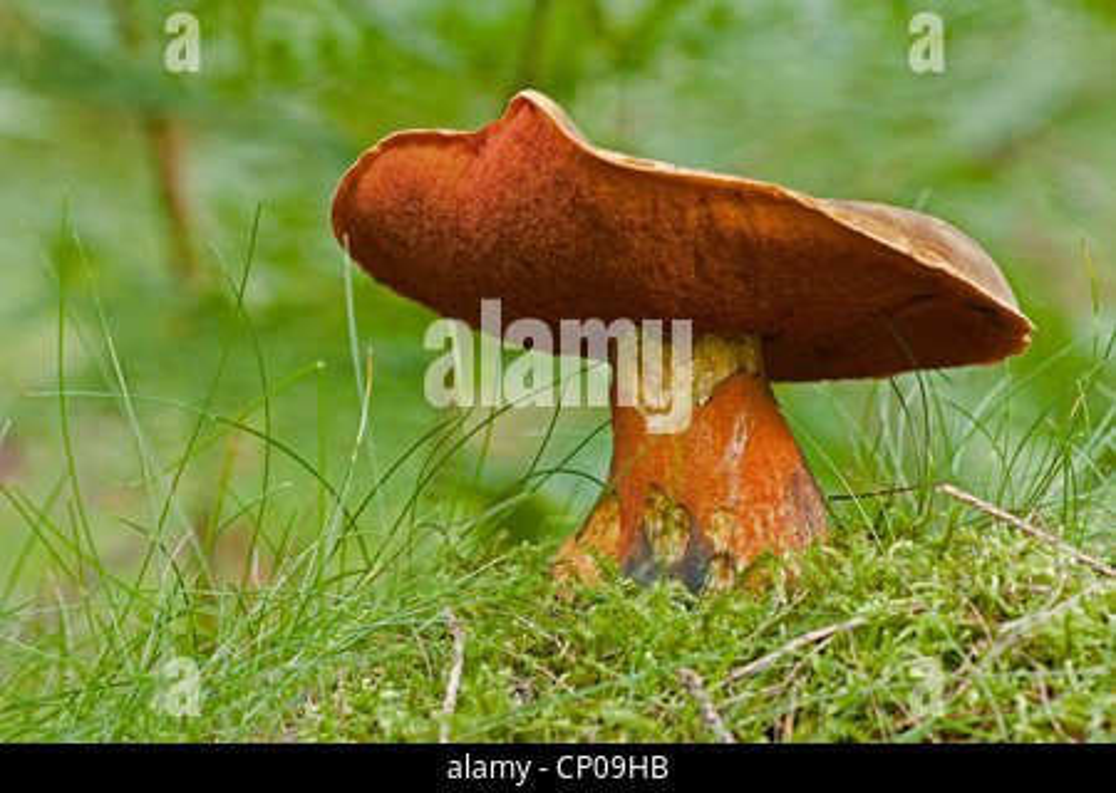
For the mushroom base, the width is 56 mm.
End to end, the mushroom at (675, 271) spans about 138 mm.
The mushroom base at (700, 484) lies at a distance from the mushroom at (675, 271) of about 55 mm.
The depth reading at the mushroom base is 298 mm.
